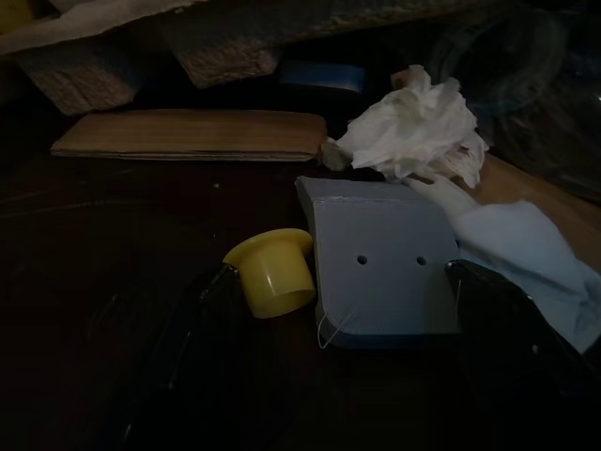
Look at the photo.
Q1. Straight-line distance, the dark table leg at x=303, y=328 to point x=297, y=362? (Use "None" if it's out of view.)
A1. None

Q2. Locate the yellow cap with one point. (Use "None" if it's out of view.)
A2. x=272, y=272

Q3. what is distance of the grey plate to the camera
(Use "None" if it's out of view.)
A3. 4.5 inches

